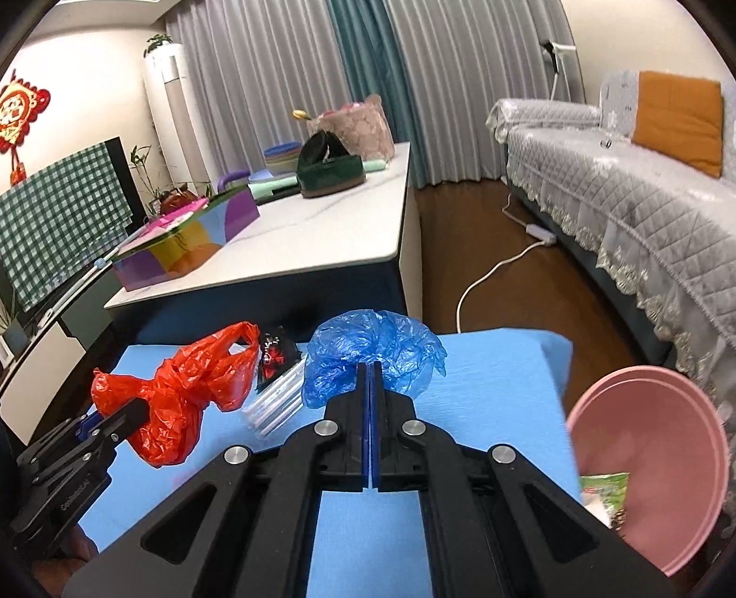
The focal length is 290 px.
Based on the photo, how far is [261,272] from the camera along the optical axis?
29.9cm

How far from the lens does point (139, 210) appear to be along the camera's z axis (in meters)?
1.28

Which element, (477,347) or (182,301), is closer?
(477,347)

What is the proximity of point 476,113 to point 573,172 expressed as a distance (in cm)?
130.2

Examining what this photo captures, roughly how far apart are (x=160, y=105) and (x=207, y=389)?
224.8 centimetres

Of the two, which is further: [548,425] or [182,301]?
[182,301]

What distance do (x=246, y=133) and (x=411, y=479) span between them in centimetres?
242.7

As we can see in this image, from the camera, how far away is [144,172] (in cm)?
135.1

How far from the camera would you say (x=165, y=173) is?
156.8 centimetres

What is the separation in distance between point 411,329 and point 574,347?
25.70 inches

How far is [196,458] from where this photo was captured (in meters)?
0.23

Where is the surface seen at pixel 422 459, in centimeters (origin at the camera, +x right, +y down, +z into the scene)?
(1.5, 4.4, 6.9)

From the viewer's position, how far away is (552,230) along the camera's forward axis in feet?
3.10

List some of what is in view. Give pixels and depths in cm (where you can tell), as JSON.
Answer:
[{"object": "pink bin", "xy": [650, 463]}, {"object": "black-red wrapper", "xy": [275, 356], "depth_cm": 30.4}, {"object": "crumpled blue plastic bag", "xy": [373, 356]}, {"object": "clear plastic packet", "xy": [280, 402]}]

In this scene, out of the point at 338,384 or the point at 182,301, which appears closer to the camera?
the point at 338,384

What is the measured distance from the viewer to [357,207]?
0.42m

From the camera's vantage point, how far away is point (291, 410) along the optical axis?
26.2 centimetres

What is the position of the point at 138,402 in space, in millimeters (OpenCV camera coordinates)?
(-151, 68, 135)
